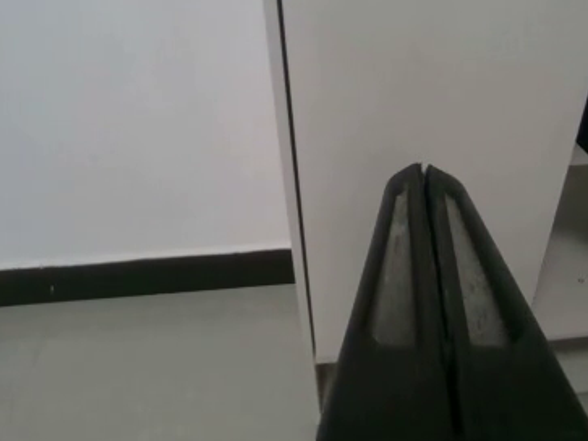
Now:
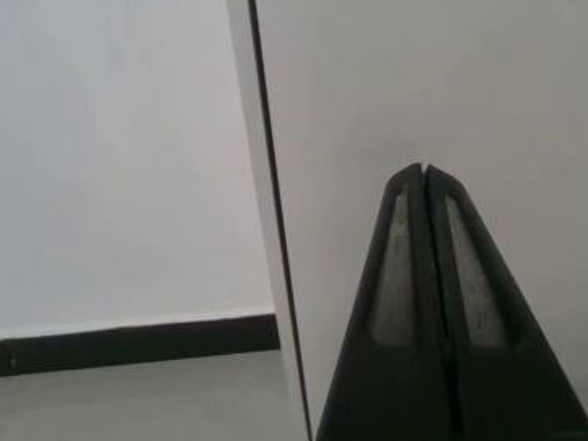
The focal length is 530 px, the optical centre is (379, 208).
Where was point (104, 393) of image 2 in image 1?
[129, 316]
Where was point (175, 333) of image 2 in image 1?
[191, 264]
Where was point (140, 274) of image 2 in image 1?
[161, 209]
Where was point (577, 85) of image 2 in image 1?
[510, 8]
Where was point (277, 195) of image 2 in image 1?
[288, 91]
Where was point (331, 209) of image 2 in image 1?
[328, 105]
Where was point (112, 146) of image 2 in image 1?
[143, 90]
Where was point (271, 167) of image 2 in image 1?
[284, 68]
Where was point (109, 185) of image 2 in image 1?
[138, 125]
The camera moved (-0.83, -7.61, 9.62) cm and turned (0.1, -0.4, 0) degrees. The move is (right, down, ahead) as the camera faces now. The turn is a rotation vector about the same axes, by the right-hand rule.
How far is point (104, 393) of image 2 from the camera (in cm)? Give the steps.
Match in image 1: (129, 316)
Lens distortion: small
With the camera's turn undone = (129, 316) rotated by (-0.1, 0.4, 0) degrees = (133, 317)
Shift in y = 317 − 393 = -76 px
Pixels from centre = 317 − 208 = 109 px
Depth = (focal length × move down − pixels from centre × move ahead) / shift = (530 × (-7.61) − 109 × 9.62) / (-76) = (-4033.3 − 1048.58) / (-76) = -5081.88 / (-76) = 66.9 cm
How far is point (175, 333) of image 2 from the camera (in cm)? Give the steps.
Match in image 1: (191, 264)
Lens distortion: small
With the camera's turn undone = (191, 264) rotated by (-0.1, 0.4, 0) degrees = (195, 265)
Shift in y = 265 − 333 = -68 px
Pixels from centre = 265 − 208 = 57 px
Depth = (focal length × move down − pixels from centre × move ahead) / shift = (530 × (-7.61) − 57 × 9.62) / (-68) = (-4033.3 − 548.34) / (-68) = -4581.64 / (-68) = 67.4 cm
